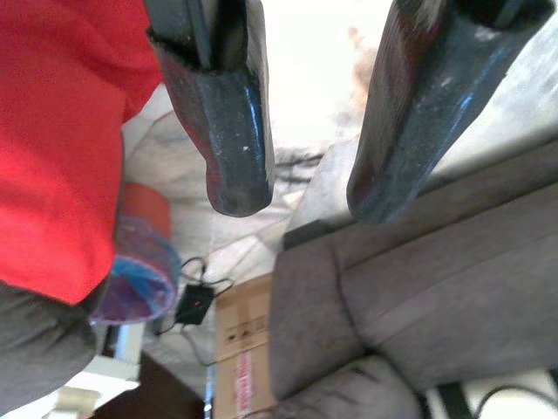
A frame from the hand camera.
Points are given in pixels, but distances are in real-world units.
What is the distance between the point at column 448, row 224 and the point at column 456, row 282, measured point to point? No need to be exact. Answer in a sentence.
The real-world distance between the point at column 448, row 224 and the point at column 456, row 282 is approximately 17 cm.
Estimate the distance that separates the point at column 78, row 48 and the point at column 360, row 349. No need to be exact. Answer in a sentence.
Measured point to point, the point at column 78, row 48 and the point at column 360, row 349 are 72 cm apart.
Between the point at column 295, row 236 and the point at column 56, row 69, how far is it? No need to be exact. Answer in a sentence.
The vector from the point at column 56, row 69 to the point at column 295, row 236 has a length of 74 cm.
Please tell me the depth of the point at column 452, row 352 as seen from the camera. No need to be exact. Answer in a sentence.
The distance from the camera to the point at column 452, row 352 comes out to 73 cm.
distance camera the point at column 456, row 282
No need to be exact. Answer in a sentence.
The range from the camera to the point at column 456, row 282 is 69 cm.
